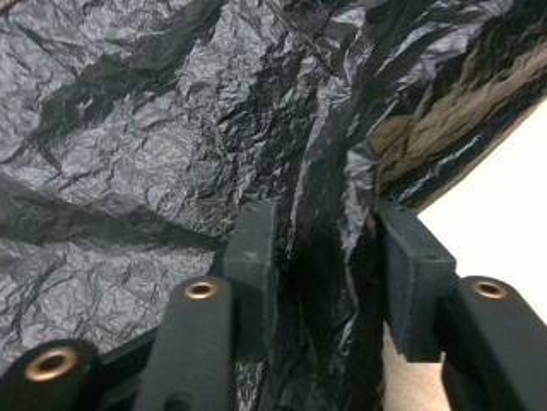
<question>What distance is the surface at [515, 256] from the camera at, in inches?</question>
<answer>Approximately 5.1 inches</answer>
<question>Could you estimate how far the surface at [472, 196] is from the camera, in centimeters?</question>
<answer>Approximately 13.0 centimeters</answer>
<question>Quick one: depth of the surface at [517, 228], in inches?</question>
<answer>Approximately 5.2 inches</answer>
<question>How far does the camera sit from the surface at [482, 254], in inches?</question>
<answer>Approximately 5.1 inches</answer>
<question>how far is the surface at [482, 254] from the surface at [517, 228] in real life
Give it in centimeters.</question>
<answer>Approximately 1.7 centimeters</answer>
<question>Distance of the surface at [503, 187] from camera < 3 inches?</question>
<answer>No</answer>
